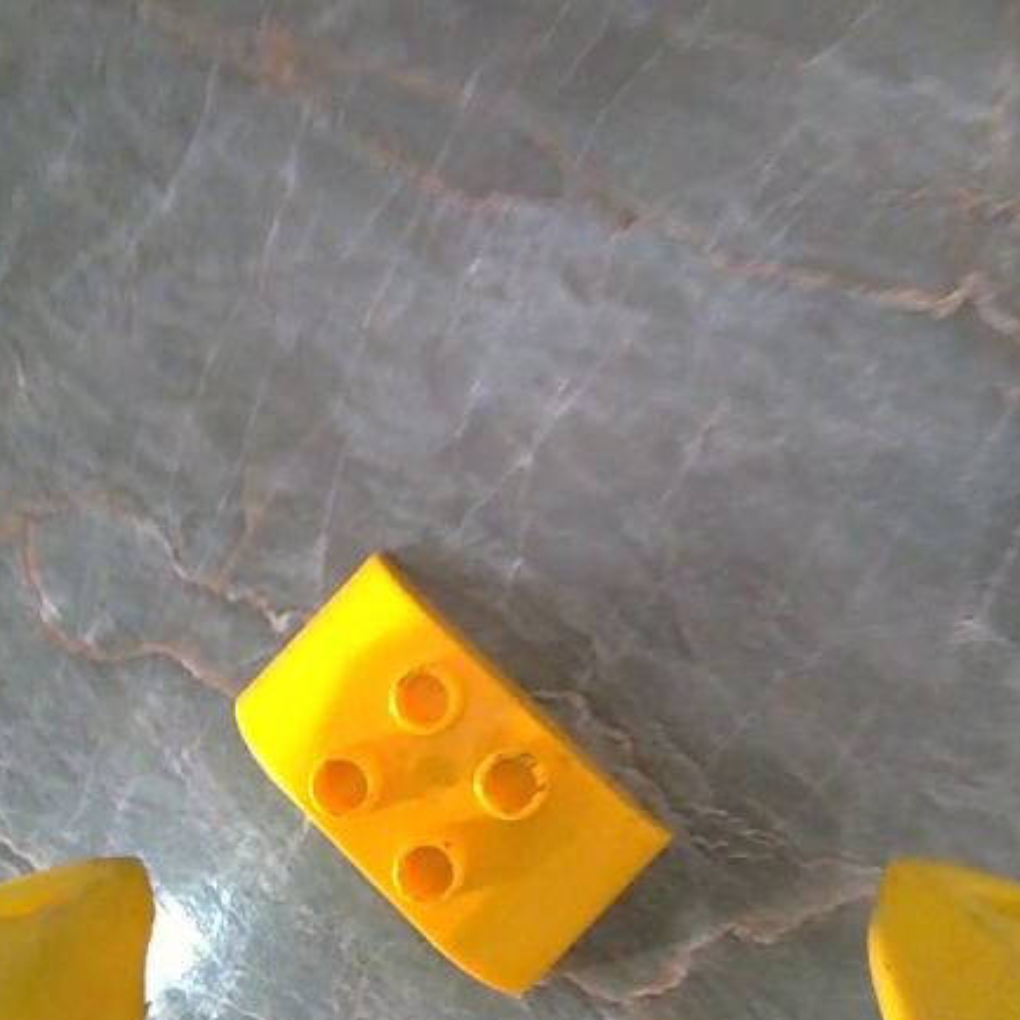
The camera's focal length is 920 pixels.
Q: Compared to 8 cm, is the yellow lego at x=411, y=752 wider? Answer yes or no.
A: no
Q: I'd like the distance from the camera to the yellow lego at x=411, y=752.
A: 12.6 cm
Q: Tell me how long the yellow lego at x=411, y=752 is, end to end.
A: 5.9 cm
